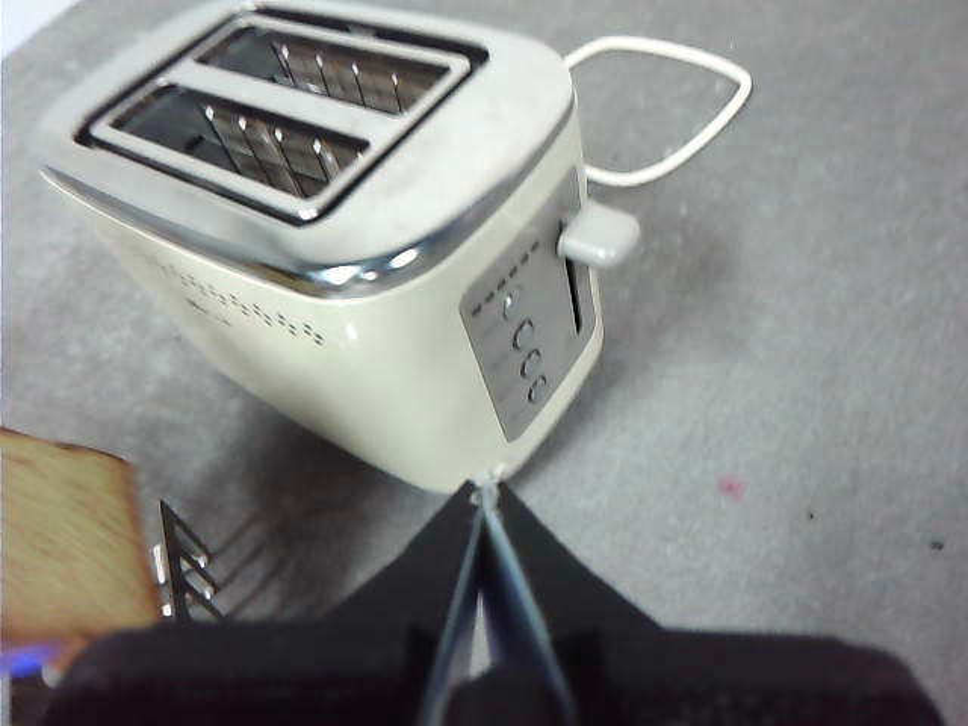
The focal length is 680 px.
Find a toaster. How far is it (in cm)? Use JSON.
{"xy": [341, 188], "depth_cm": 25.0}
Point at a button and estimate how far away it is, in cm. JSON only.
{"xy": [533, 362], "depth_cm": 31.1}
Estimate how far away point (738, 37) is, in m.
0.570
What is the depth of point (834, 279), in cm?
40.8
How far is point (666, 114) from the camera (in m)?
0.529
